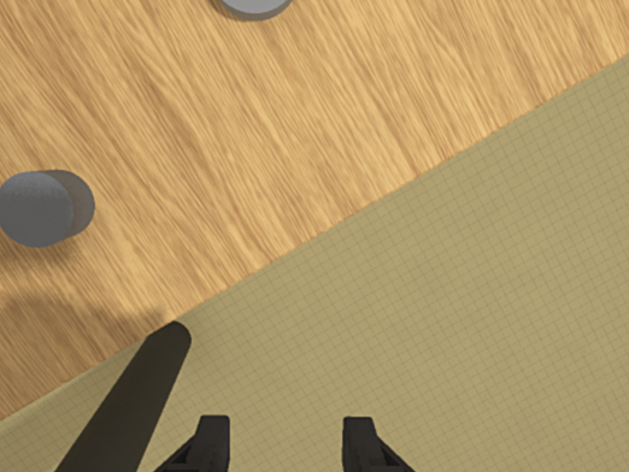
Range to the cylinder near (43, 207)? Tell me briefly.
29.8 centimetres or so.
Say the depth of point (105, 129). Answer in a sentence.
Its depth is about 32.9 centimetres.
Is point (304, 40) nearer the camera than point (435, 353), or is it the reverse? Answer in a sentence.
It looks like point (304, 40) is nearer.
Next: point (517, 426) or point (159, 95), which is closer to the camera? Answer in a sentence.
That would be point (159, 95).
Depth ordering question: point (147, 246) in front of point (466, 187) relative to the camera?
Yes
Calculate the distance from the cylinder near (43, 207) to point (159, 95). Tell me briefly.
Somewhere around 11.1 centimetres.
